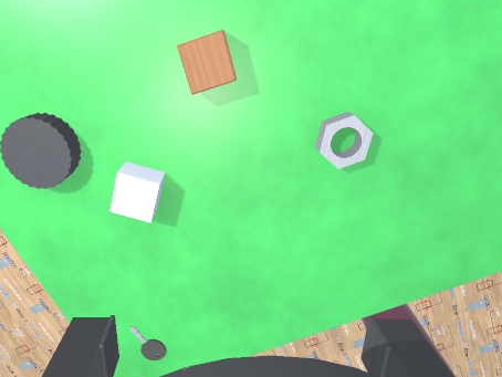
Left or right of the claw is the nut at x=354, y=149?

Confirmed: right.

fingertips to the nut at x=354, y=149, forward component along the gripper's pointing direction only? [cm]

24.1 cm forward.

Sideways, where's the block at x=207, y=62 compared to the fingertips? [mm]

Just about 14 mm left.

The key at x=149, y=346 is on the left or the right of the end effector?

Pretty sure it's left.

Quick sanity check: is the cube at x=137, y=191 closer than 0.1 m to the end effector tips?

no

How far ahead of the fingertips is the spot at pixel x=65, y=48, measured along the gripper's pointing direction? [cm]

26.0 cm more.

